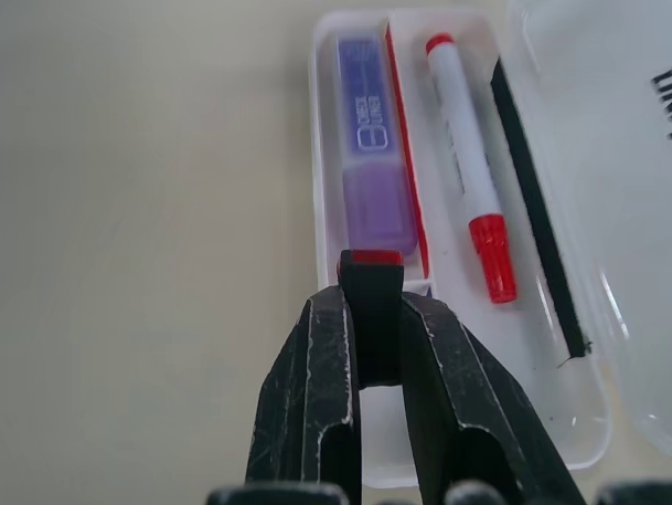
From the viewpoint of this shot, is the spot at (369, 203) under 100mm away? nope
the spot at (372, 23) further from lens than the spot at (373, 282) yep
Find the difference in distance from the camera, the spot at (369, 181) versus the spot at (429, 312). With the spot at (429, 312) set to zero depth, the spot at (369, 181) sits at 93mm.
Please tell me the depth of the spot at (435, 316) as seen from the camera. Along the camera's viewing axis, the spot at (435, 316) is 79mm out.
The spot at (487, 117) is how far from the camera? Measured from the camera, the spot at (487, 117) is 195mm away.
